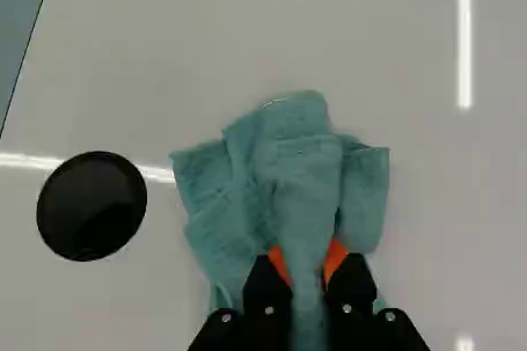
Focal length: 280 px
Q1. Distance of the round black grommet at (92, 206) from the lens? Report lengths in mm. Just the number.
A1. 223

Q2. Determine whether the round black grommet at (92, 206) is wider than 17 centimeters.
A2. Nope.

